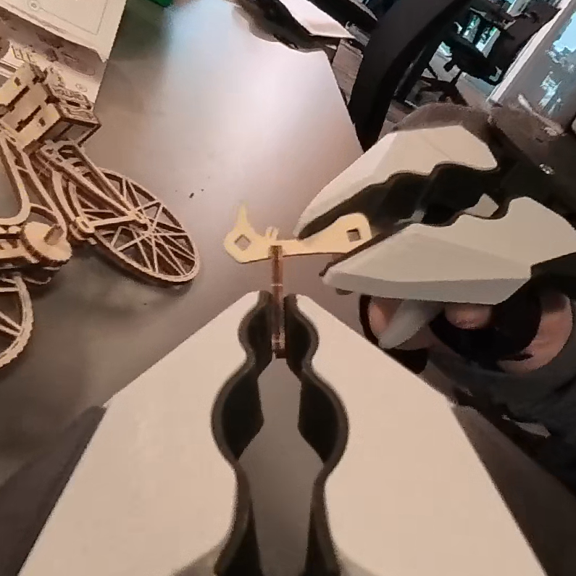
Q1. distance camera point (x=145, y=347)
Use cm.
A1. 22.1 cm

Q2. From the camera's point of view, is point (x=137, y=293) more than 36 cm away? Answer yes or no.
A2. no

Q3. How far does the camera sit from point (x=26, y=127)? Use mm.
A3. 245 mm

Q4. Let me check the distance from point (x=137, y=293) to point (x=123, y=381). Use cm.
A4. 5.1 cm

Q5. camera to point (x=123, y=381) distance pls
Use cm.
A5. 20.2 cm

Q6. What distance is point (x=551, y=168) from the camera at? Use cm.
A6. 22.0 cm

